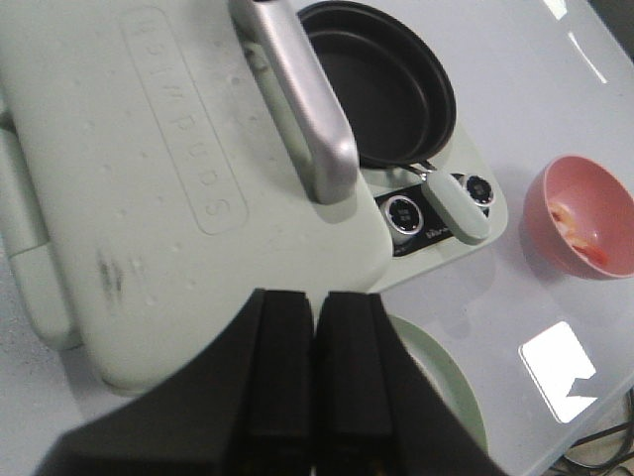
The distance from the camera to the surface at (x=196, y=238) is 10 inches.
The image puts the surface at (x=393, y=378) at a depth of 3 inches.
Looking at the surface at (x=82, y=82) and the surface at (x=372, y=370), what sits nearer the lens is the surface at (x=372, y=370).
Of the surface at (x=121, y=244) and the surface at (x=239, y=103), nearest the camera position is the surface at (x=121, y=244).
A string stretched from the surface at (x=239, y=103) to the surface at (x=278, y=238) would measure 3 inches.
The surface at (x=278, y=238) lies at roughly 10 inches from the camera.
